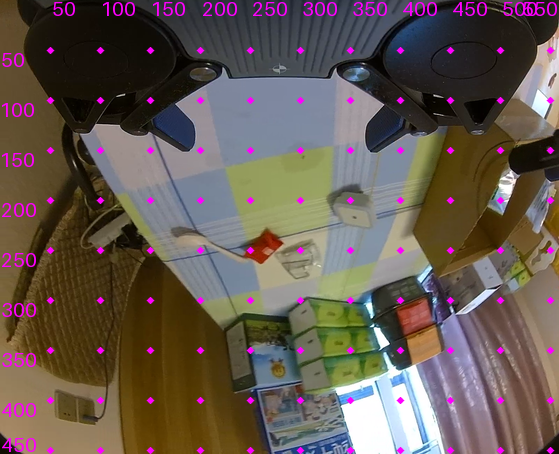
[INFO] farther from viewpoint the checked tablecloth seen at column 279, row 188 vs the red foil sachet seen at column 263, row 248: the red foil sachet
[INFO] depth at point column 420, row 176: 42.1 centimetres
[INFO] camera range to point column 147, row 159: 29.7 centimetres
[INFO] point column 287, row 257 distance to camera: 48.8 centimetres
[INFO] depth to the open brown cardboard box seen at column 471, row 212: 33.3 centimetres
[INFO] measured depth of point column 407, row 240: 57.0 centimetres
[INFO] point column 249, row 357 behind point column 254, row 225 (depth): 14.6 centimetres
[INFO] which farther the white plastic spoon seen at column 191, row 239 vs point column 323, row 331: point column 323, row 331
